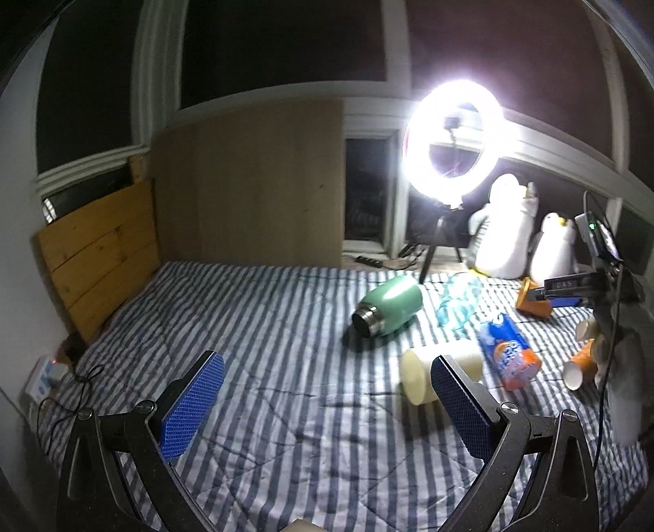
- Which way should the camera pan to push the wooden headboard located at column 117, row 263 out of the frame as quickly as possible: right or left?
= right
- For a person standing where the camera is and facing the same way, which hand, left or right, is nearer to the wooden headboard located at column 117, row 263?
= left
